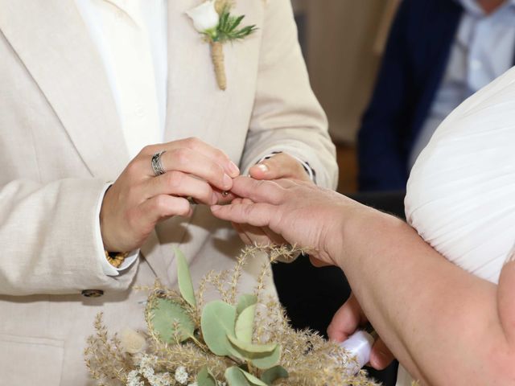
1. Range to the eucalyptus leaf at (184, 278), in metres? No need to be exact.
1.05
